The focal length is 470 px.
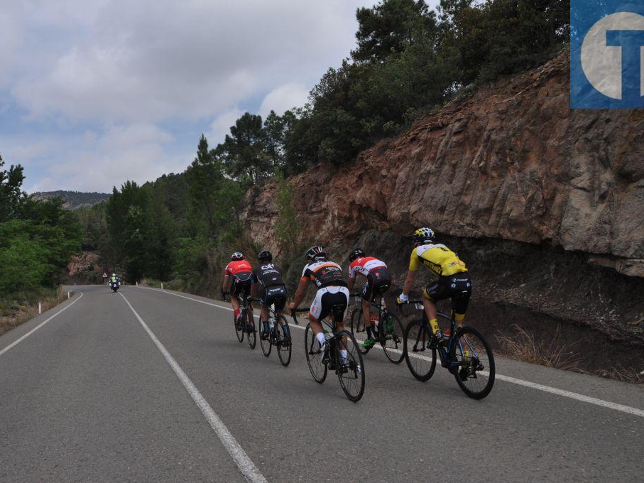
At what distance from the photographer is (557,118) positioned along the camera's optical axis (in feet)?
33.4

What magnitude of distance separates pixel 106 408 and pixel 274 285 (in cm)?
332

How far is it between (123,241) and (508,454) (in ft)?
242

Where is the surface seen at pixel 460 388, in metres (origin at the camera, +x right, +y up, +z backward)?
(1.71, -1.82, -5.79)

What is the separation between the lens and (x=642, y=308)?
762cm

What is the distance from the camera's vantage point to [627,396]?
16.9 feet

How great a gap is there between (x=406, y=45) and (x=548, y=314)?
17544 millimetres

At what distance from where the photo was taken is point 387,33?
27679 mm

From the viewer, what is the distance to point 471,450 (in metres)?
3.92

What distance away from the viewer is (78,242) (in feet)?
159

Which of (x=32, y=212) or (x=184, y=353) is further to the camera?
(x=32, y=212)

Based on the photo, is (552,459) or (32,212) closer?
(552,459)

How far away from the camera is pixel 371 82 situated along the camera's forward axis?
2017 centimetres

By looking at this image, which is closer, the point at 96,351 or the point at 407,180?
the point at 96,351

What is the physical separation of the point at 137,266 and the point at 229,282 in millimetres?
65588

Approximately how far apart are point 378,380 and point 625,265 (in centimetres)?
482

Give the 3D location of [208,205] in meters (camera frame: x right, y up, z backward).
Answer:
(-10.40, 3.28, -42.37)

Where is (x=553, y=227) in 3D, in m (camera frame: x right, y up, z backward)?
(4.73, 0.28, -9.57)

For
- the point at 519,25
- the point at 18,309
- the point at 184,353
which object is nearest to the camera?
the point at 184,353

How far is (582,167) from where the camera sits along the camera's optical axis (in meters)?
9.26

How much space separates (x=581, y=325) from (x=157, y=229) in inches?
2663

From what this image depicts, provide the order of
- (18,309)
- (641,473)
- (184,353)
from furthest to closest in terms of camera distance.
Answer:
(18,309) > (184,353) > (641,473)

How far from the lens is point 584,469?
3485 millimetres
